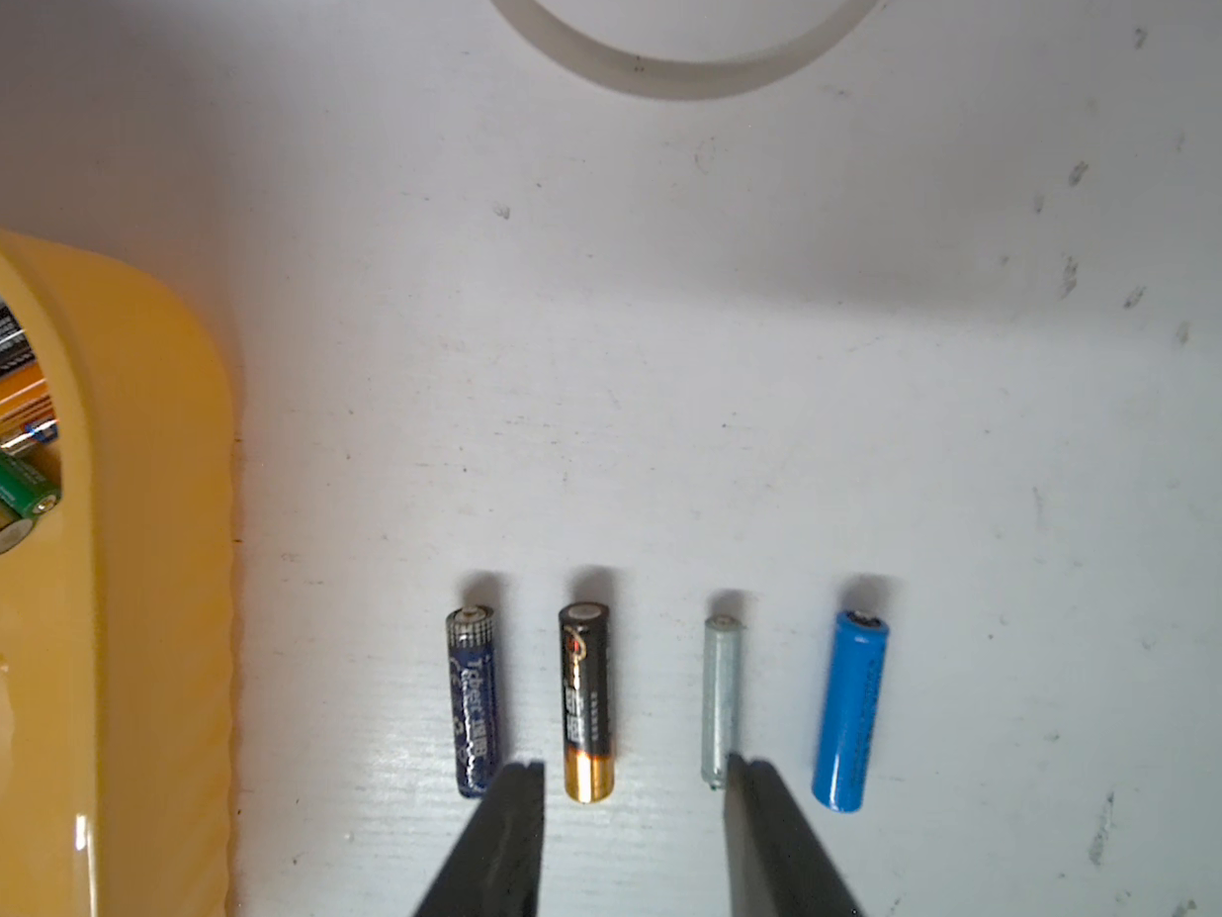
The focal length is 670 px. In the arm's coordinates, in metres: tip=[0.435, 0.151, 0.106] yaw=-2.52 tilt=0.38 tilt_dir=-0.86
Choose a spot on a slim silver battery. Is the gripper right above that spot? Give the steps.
Slim silver battery: at (721, 629)
Spot straight below the gripper: (639, 580)
Error right in the picture ≈ 0.023 m
Error up in the picture ≈ -0.010 m
Picture right, in the arm's axes = (cos(yaw), sin(yaw)) = (cos(-2.52), sin(-2.52)) = (-0.813, -0.582)
Picture up, in the arm's axes = (-sin(yaw), cos(yaw)) = (0.582, -0.813)
Move = error right × picture right + error up × picture up = 0.023 × (-0.813, -0.582) + (-0.010) × (0.582, -0.813) = (-0.025, -0.005) m
Goal = tip + move = (0.435, 0.151) + (-0.025, -0.005) = (0.410, 0.146) m
Length of the move = √((-0.025)² + (-0.005)²) = 0.025 m
Lined up (within 0.02 m)? 0.025 ≥ 0.02, so no
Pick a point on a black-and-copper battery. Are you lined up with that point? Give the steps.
Black-and-copper battery: at (582, 621)
Spot straight below the gripper: (639, 580)
Error right in the picture ≈ -0.015 m
Error up in the picture ≈ -0.008 m
Picture right, in the arm's axes = (cos(yaw), sin(yaw)) = (cos(-2.52), sin(-2.52)) = (-0.813, -0.582)
Picture up, in the arm's axes = (-sin(yaw), cos(yaw)) = (0.582, -0.813)
Move = error right × picture right + error up × picture up = -0.015 × (-0.813, -0.582) + (-0.008) × (0.582, -0.813) = (0.008, 0.015) m
Goal = tip + move = (0.435, 0.151) + (0.008, 0.015) = (0.443, 0.166) m
Length of the move = √(0.008² + 0.015²) = 0.017 m
Lined up (within 0.02 m)? 0.017 < 0.02, so yes
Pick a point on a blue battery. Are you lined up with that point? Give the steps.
Blue battery: at (859, 646)
Spot straight below the gripper: (639, 580)
Error right in the picture ≈ 0.059 m
Error up in the picture ≈ -0.013 m
Picture right, in the arm's axes = (cos(yaw), sin(yaw)) = (cos(-2.52), sin(-2.52)) = (-0.813, -0.582)
Picture up, in the arm's axes = (-sin(yaw), cos(yaw)) = (0.582, -0.813)
Move = error right × picture right + error up × picture up = 0.059 × (-0.813, -0.582) + (-0.013) × (0.582, -0.813) = (-0.056, -0.024) m
Goal = tip + move = (0.435, 0.151) + (-0.056, -0.024) = (0.379, 0.127) m
Length of the move = √((-0.056)² + (-0.024)²) = 0.061 m
Lined up (within 0.02 m)? 0.061 ≥ 0.02, so no
